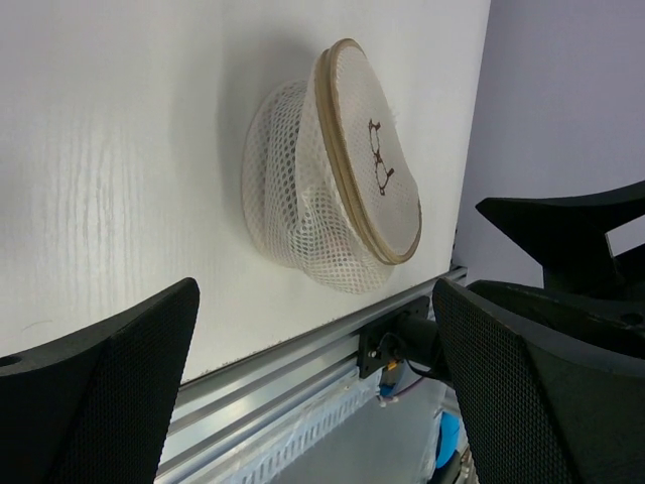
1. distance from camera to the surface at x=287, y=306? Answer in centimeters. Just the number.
36.1
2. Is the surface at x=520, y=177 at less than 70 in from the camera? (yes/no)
Yes
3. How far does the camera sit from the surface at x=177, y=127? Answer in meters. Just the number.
0.242
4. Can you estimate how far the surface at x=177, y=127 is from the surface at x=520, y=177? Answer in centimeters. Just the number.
66.6
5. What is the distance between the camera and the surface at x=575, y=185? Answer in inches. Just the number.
26.5
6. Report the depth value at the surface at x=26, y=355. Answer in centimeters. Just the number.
7.9
